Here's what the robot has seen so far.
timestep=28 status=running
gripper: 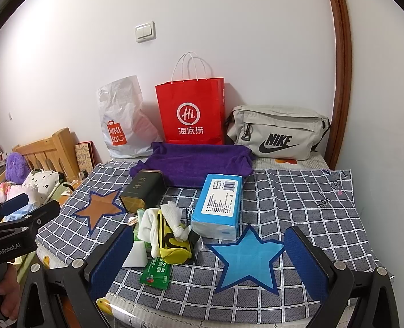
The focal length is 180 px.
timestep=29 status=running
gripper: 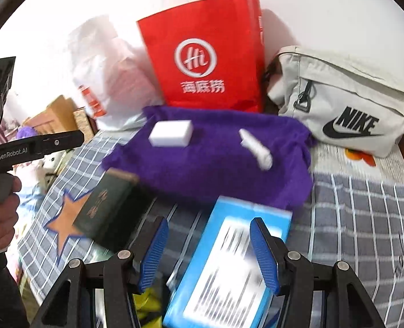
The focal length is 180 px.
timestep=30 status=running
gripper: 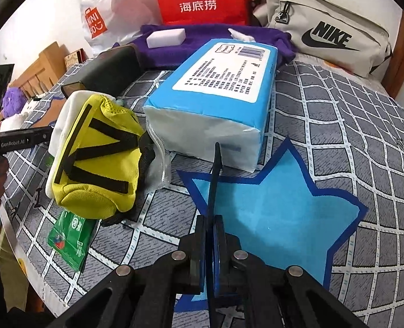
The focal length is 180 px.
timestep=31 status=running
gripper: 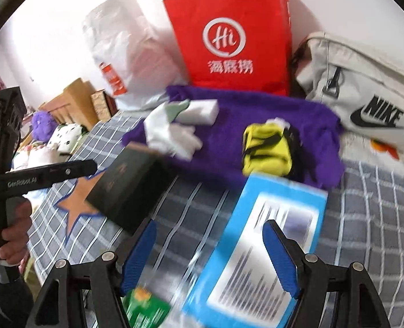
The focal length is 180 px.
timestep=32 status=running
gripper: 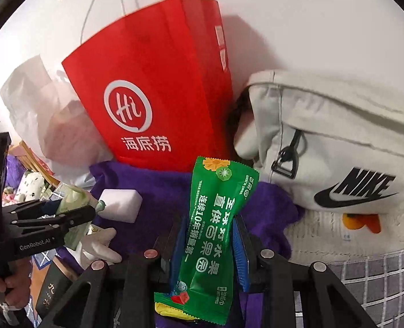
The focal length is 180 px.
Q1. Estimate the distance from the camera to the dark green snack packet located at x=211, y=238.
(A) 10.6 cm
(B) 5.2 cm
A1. A

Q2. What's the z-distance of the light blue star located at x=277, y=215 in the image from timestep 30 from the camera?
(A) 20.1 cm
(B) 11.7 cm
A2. B

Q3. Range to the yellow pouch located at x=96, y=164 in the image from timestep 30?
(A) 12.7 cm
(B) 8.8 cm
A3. A

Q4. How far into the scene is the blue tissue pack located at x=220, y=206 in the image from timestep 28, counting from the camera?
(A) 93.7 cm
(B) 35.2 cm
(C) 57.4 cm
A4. B

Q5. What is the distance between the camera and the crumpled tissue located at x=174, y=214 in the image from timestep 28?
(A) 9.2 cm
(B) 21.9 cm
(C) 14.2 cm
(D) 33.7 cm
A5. D

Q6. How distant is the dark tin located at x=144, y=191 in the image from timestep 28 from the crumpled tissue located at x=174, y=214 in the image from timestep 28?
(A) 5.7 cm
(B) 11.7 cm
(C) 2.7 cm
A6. B

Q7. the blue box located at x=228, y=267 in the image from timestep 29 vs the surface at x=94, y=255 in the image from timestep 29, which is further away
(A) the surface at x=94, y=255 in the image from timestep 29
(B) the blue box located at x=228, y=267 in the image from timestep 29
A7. A

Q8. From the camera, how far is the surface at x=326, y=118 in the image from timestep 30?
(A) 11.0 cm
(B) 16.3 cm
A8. B

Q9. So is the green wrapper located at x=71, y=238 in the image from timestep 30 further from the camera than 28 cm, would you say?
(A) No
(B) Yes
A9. A

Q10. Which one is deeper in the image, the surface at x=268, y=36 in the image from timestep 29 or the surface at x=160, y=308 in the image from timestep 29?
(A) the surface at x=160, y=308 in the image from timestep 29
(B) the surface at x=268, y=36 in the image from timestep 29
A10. B

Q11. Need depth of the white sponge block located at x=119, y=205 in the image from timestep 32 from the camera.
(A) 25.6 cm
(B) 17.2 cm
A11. A

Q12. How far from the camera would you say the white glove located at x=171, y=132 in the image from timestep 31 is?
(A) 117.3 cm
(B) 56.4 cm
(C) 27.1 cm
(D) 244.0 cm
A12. C

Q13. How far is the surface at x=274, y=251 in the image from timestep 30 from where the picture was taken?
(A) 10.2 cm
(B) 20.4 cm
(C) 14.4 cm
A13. A

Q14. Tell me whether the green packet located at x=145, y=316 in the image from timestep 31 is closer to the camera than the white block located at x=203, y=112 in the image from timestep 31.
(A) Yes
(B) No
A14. A

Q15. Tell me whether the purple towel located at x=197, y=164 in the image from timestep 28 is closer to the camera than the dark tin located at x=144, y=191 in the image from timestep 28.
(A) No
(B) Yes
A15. A

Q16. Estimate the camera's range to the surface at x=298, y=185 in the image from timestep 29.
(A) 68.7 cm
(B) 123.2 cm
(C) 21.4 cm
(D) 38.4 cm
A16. C

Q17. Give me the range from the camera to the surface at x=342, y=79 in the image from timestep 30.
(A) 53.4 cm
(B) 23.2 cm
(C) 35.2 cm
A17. B

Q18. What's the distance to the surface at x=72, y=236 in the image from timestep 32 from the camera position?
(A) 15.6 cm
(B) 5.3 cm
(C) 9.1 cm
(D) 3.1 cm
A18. A

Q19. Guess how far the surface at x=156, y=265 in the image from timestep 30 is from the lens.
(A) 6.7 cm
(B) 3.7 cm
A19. A

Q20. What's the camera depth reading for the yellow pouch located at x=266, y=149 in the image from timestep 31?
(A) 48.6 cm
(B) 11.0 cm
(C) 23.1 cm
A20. C

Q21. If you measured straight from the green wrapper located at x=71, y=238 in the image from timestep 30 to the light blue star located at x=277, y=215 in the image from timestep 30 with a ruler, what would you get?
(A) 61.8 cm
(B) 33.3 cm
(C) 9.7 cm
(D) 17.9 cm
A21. D

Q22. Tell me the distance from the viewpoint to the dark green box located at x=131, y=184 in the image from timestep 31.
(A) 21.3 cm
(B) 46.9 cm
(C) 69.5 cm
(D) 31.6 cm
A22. A

